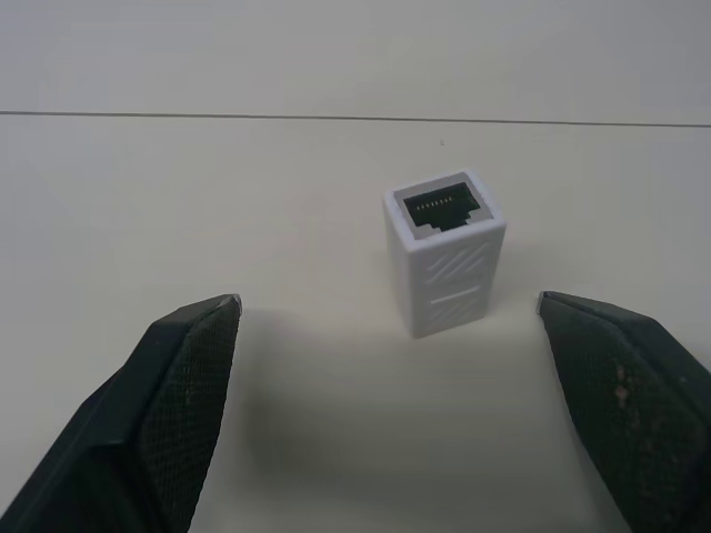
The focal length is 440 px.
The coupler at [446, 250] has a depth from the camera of 8.1 centimeters.
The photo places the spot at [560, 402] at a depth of 9.2 centimeters.
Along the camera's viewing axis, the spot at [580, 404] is 7.9 centimeters out.
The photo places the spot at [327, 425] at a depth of 9.0 centimeters.
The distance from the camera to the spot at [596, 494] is 8.1 centimeters.
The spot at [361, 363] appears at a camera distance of 9.8 centimeters.
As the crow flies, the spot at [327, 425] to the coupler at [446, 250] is 4.3 centimeters.
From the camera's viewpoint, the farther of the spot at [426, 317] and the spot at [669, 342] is the spot at [426, 317].
